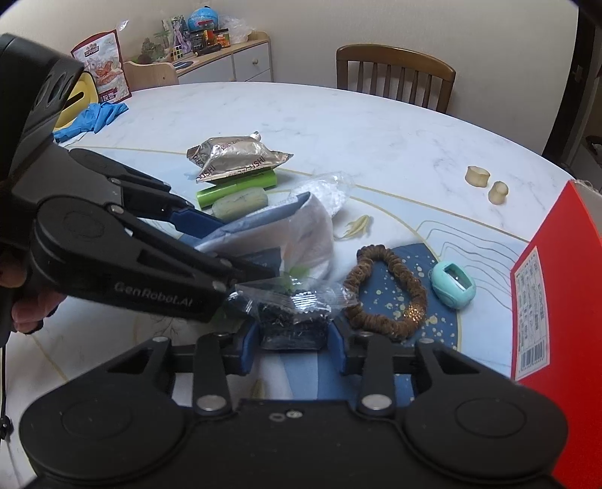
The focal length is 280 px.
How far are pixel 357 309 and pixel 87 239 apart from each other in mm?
156

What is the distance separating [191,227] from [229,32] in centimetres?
111.7

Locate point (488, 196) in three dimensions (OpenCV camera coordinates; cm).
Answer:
(22.7, -7.2, 26.9)

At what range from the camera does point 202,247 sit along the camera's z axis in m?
0.150

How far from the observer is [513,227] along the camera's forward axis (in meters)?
0.239

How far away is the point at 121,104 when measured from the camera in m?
0.510

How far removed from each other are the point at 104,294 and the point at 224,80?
97.6 cm

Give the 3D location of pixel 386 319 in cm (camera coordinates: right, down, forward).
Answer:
(5.8, 4.0, 17.0)

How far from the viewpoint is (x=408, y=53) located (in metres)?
0.763

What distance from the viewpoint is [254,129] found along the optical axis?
0.371 metres

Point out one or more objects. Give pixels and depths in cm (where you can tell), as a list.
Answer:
- toy globe (203,18)
- silver snack packet (235,158): 25.9 cm
- low sideboard (233,63): 81.5 cm

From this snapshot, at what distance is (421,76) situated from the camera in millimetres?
827

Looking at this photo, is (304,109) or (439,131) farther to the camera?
(304,109)

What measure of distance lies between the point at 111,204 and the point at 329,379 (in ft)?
0.517

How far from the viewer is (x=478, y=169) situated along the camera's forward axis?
0.278 m

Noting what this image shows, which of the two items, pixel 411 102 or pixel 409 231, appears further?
pixel 411 102

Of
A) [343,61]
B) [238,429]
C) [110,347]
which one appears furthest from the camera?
[343,61]

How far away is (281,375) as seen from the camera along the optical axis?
16.5cm
